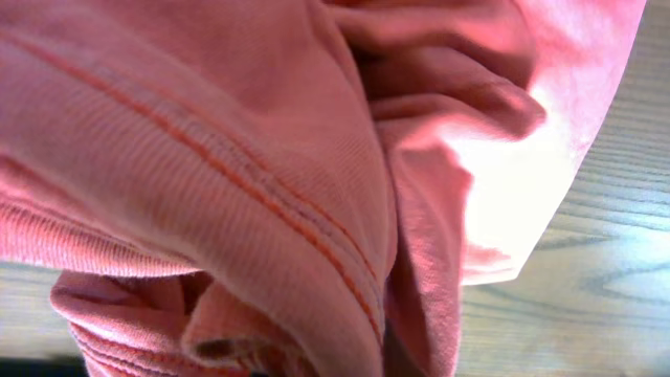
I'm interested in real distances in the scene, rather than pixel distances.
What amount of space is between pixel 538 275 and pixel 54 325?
15.09 inches

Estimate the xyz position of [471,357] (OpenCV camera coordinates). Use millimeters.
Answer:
(122, 153, 307)

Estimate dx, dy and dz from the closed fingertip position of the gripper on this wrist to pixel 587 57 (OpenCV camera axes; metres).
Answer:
(0.116, -0.094, 0.059)

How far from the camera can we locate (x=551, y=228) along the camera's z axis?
219mm

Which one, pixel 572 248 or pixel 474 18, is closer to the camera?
pixel 474 18

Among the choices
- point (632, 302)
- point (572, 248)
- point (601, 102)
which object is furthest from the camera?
point (632, 302)

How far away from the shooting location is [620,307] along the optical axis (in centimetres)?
26.7

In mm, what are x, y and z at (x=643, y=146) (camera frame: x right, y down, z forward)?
(168, -24, 185)

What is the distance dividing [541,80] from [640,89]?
2.12 inches

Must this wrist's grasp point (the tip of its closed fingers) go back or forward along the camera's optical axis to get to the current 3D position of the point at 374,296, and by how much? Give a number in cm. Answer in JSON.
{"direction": "back", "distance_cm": 1.9}

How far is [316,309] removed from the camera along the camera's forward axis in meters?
0.07

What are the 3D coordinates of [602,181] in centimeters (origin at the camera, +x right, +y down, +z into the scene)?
(15.6, -0.4, 19.8)

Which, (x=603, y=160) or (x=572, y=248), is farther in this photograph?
(x=572, y=248)

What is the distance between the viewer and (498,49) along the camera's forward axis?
0.15 metres

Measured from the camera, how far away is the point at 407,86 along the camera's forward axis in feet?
0.51

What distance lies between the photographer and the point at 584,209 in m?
0.21

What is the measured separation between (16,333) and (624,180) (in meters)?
0.46

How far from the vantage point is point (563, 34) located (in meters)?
0.15

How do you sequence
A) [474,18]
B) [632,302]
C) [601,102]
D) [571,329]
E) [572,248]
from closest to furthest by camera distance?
[474,18]
[601,102]
[572,248]
[632,302]
[571,329]

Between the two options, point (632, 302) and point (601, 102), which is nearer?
point (601, 102)

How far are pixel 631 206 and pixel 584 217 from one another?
0.03 metres

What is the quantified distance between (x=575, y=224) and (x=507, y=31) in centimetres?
14.2

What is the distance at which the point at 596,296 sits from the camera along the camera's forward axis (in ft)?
0.85

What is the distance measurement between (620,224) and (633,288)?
75mm

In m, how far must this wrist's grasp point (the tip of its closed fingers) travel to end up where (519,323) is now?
0.25

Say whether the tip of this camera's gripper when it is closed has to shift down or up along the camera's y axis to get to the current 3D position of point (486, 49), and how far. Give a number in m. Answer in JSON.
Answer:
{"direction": "up", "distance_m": 0.095}

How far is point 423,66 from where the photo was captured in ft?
0.50
